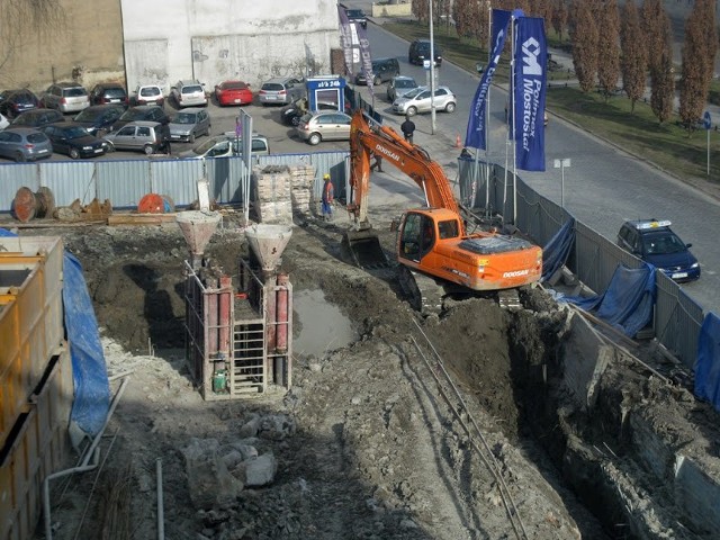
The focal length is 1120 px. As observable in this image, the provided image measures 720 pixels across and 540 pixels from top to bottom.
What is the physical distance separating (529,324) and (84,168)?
51.2 ft

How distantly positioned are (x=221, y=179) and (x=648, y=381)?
58.4 feet

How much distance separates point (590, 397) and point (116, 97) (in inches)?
1310

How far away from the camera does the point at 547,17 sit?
224 ft

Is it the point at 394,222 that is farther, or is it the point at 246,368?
the point at 394,222

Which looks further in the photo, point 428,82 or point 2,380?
point 428,82

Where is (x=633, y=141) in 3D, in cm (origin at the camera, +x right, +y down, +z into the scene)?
(1016, -478, 4159)

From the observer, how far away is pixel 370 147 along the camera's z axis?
2670cm

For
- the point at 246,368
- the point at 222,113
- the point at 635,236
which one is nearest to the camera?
the point at 246,368

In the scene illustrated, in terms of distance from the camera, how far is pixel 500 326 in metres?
21.2

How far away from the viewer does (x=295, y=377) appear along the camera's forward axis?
19.7 meters

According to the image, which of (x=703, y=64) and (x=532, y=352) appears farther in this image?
(x=703, y=64)

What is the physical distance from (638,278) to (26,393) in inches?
471

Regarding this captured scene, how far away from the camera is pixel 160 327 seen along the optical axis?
22.2 m

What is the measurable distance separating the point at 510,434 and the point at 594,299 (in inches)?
178

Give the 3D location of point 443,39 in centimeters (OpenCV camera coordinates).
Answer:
(526, -1444, 7044)

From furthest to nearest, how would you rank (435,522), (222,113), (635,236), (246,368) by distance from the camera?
(222,113) > (635,236) > (246,368) > (435,522)

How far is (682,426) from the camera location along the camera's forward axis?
16156 millimetres

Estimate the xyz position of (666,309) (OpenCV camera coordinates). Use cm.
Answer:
(542, 71, 1984)

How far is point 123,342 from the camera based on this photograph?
70.9 feet

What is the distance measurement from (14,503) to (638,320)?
40.3 ft

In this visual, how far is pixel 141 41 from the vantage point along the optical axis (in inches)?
1930

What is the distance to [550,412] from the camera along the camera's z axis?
1909 centimetres
